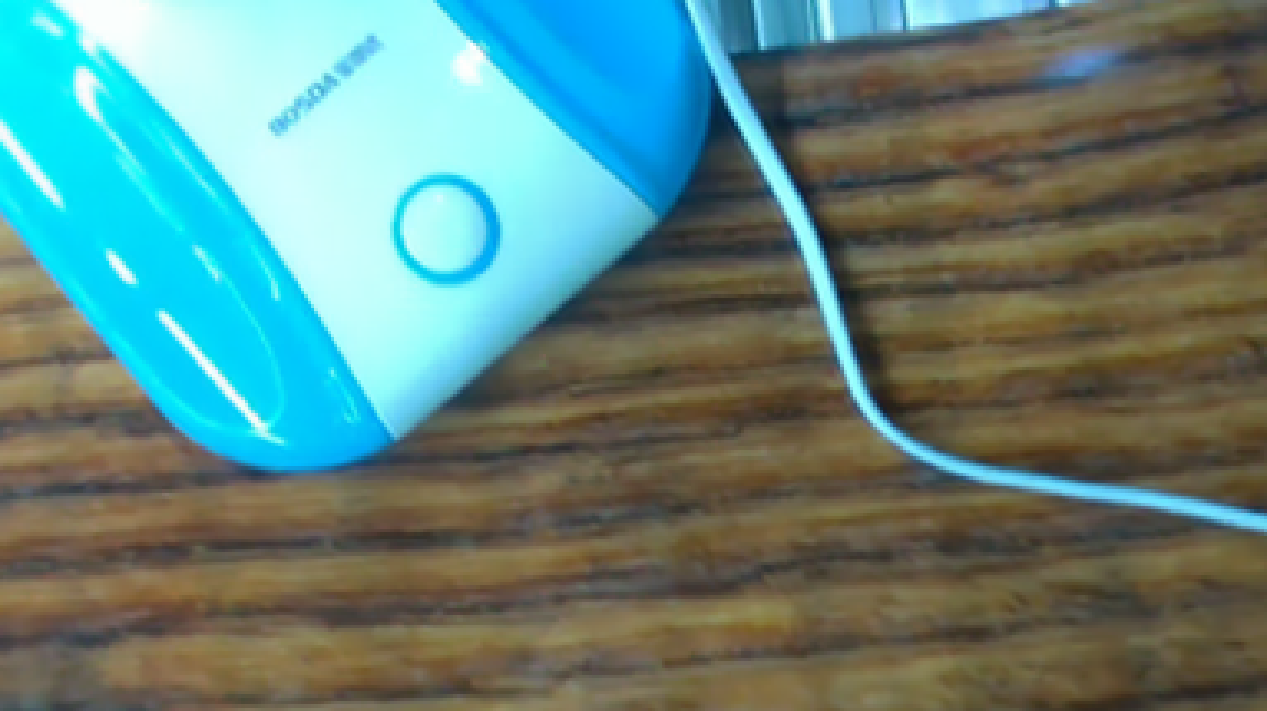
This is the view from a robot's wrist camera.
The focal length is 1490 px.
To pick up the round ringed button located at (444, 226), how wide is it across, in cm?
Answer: 2.7cm
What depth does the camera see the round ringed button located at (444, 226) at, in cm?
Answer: 36.8cm
